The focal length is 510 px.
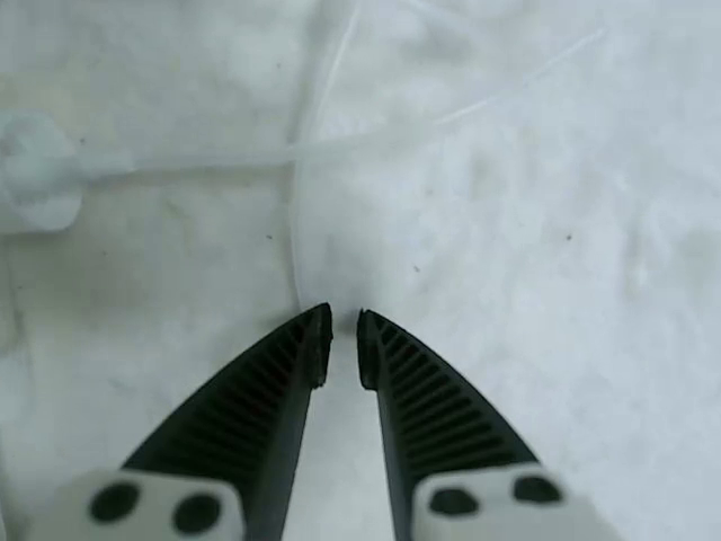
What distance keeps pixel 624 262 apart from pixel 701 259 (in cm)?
2.0

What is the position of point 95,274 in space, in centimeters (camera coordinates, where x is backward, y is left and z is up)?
(-12.5, 6.8, -0.1)

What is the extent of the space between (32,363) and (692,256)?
173mm

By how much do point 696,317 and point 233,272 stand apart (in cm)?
12.3

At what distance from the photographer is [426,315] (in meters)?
0.133

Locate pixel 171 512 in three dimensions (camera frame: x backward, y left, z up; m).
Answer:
(-0.068, 0.027, -0.032)

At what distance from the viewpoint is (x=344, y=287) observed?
0.129 meters

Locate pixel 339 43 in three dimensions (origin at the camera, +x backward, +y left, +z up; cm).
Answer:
(-11.0, 0.7, 4.9)

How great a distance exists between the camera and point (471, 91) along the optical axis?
0.115 m

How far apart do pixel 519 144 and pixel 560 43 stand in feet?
0.075

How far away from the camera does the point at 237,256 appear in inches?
4.93

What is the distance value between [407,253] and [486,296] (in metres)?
0.024

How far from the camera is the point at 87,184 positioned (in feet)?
0.386

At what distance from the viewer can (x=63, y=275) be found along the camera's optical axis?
125mm

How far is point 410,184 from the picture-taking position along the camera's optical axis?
0.121 m

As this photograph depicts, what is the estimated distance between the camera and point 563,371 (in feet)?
0.462

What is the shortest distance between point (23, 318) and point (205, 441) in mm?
74

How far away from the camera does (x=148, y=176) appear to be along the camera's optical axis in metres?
0.118
